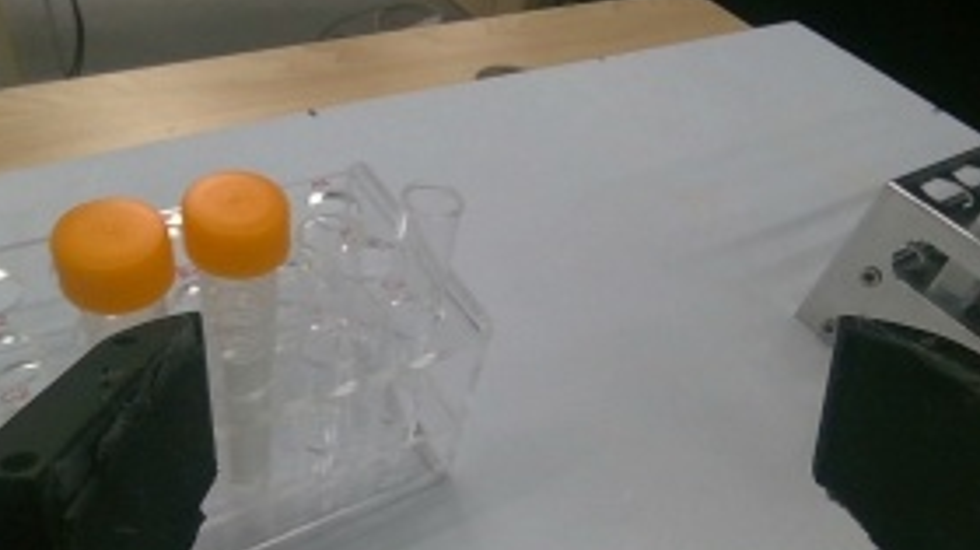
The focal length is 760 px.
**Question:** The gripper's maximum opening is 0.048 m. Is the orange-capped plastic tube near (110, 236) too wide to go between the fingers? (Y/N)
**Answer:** N

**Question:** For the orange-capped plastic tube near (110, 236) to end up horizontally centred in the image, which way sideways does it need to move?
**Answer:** right

